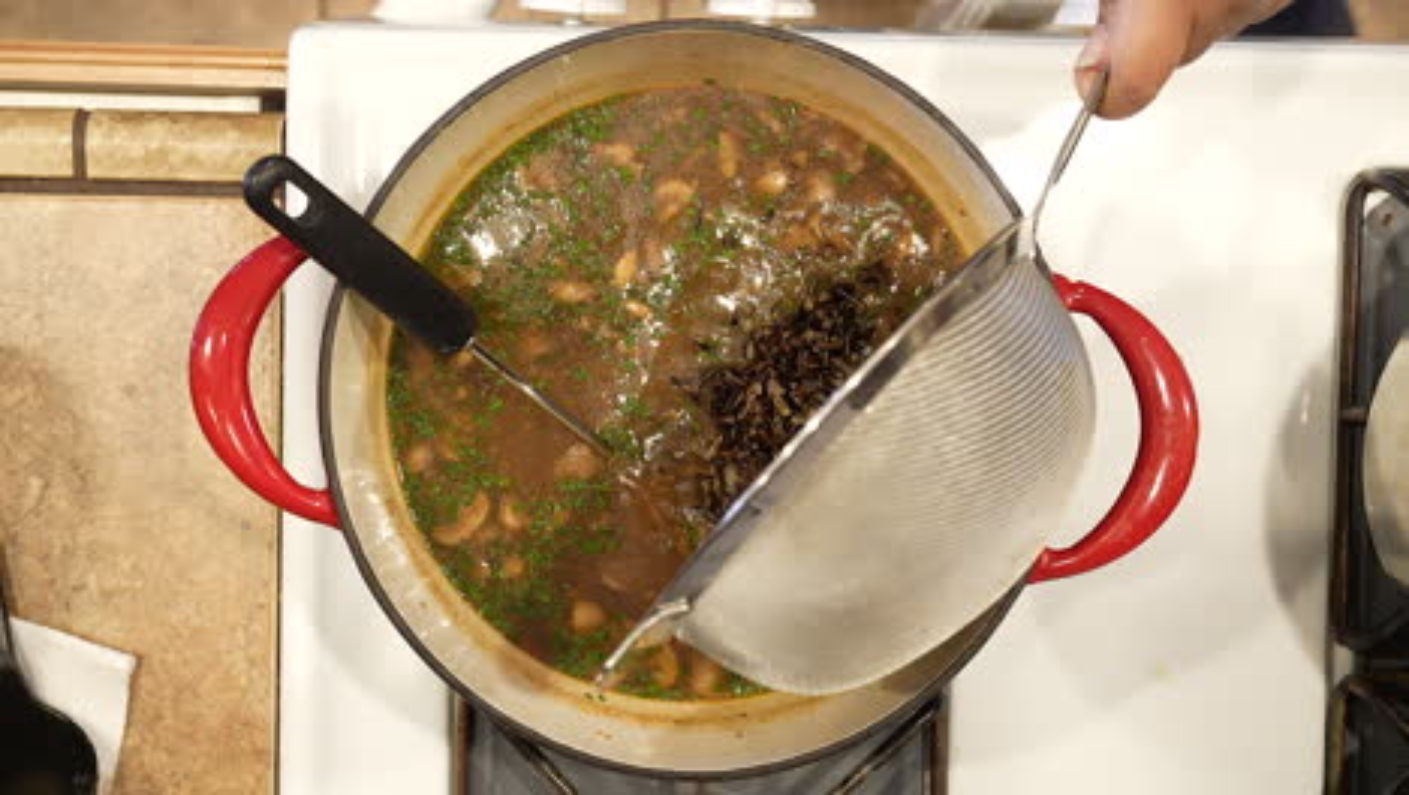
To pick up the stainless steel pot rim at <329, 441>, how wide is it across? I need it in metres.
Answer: 0.279 m
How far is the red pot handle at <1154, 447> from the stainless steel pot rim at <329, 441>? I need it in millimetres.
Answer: 312 mm
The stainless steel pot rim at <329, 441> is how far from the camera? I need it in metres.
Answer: 0.758 m
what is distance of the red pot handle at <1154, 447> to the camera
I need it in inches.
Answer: 29.3 in
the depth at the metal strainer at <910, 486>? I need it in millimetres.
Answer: 667 mm
